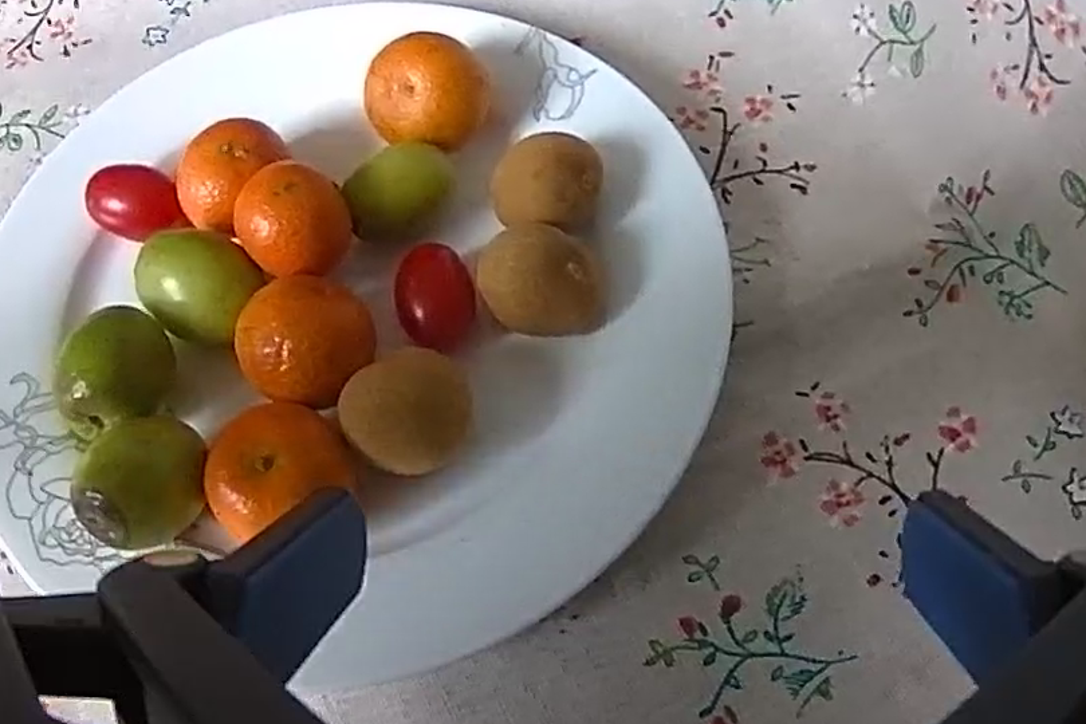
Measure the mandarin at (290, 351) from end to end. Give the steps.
True span ~ 3.1 cm
Edges: (258, 389), (347, 288)
Span in the image = sqrt((347 - 258)**2 + (389 - 288)**2) = 135 px
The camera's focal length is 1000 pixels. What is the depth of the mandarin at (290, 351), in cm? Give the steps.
Distance from the camera = focal length * true span / span in the image = 1000 * 3.1 / 135 = 23.0 cm
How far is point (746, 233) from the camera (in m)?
0.272
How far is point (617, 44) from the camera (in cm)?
31.1
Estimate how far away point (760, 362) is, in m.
0.245
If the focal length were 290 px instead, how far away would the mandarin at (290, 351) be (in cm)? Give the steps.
Distance from the camera = focal length * true span / span in the image = 290 * 3.1 / 135 = 6.7 cm
